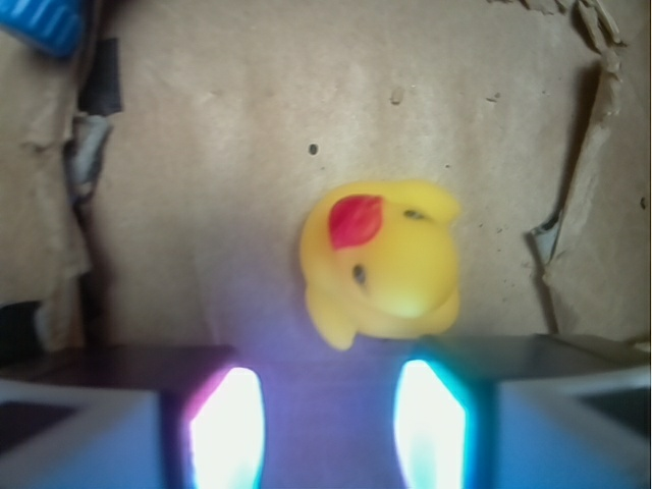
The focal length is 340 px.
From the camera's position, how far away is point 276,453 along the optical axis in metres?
0.08

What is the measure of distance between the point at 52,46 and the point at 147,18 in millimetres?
22

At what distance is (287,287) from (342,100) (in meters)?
0.05

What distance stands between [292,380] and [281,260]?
0.03 metres

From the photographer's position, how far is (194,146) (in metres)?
0.08

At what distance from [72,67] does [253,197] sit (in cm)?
5.1

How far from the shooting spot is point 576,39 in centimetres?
7.9

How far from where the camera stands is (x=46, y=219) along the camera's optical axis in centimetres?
7.4

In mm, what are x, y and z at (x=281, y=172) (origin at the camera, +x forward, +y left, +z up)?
(79, 7, 18)

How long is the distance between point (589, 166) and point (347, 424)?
0.302ft

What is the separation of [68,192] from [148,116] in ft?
0.09

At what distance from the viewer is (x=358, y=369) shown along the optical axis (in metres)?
0.08

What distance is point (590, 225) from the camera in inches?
3.34

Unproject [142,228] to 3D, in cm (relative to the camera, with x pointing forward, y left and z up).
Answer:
(7.8, 4.0, 0.5)

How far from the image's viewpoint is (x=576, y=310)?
8.7 cm

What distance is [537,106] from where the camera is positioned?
8.1 cm

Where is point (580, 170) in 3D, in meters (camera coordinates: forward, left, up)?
(0.083, -0.071, 0.021)

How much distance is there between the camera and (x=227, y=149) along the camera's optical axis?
7.7 centimetres
